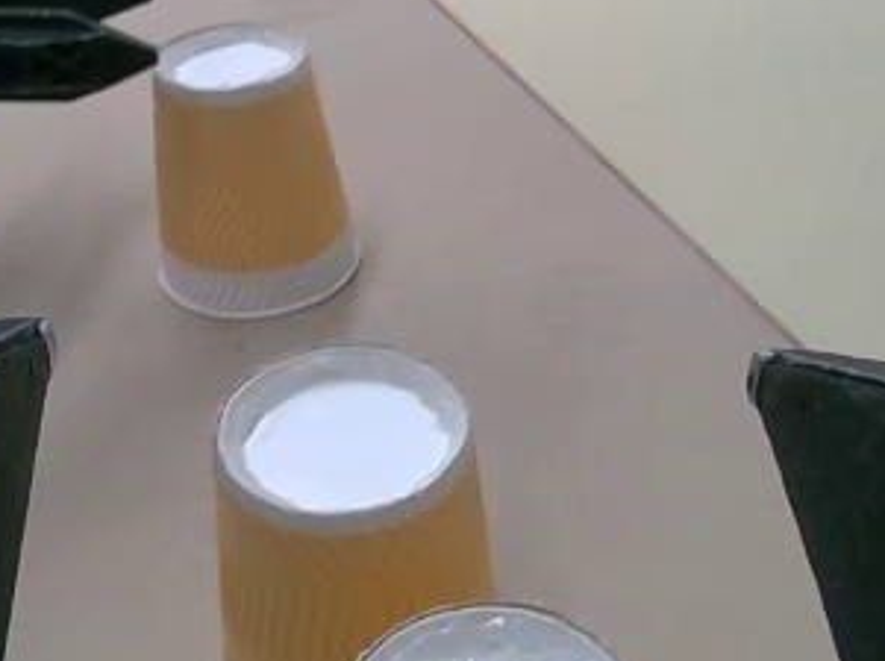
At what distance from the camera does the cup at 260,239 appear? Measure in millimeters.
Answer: About 388mm
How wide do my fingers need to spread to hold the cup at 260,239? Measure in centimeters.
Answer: About 6.2cm
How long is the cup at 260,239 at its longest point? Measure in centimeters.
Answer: About 9.9cm
